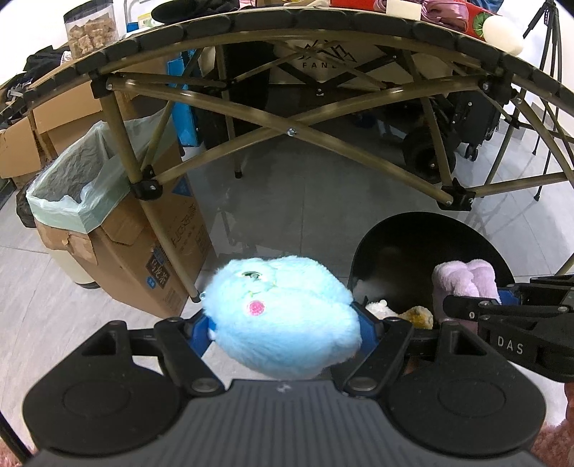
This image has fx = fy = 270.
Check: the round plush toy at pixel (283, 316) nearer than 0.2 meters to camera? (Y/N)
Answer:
Y
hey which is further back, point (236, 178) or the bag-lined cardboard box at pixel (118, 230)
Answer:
point (236, 178)
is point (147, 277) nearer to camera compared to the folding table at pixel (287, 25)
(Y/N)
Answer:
N
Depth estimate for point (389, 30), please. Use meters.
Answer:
0.099 meters
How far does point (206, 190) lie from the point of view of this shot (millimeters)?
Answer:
787 millimeters
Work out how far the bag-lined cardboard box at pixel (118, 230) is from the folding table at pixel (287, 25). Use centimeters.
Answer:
32.7 centimeters
